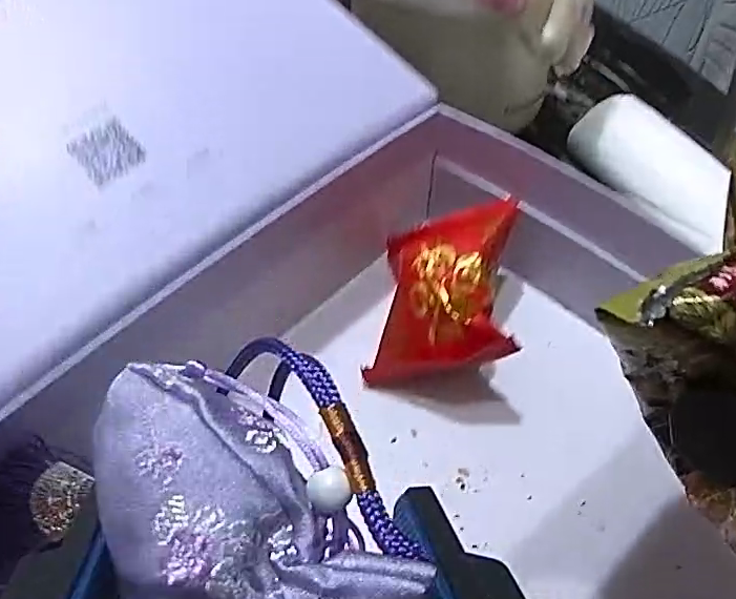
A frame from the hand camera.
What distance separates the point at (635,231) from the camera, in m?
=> 0.198
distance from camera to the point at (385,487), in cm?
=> 19.0
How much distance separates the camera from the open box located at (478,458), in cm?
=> 19.7
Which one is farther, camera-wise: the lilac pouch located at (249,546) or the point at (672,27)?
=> point at (672,27)
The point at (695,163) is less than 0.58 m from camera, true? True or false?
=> true
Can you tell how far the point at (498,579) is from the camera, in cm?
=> 8.9
